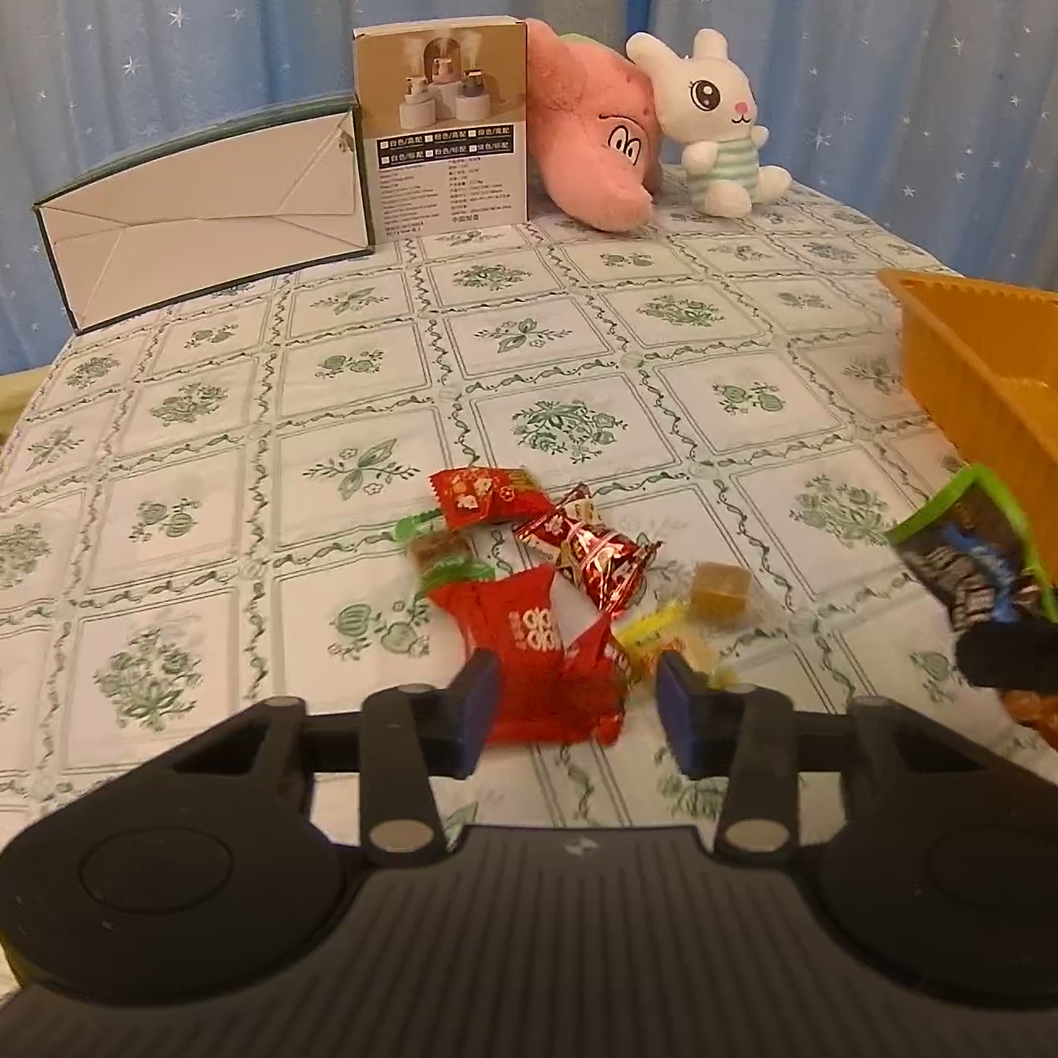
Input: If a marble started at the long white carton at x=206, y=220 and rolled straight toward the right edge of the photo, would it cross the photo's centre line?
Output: Yes.
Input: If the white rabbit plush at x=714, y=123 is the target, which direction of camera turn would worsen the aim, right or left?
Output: Left.
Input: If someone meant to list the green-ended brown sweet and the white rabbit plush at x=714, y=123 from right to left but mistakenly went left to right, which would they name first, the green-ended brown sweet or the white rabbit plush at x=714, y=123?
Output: The green-ended brown sweet.
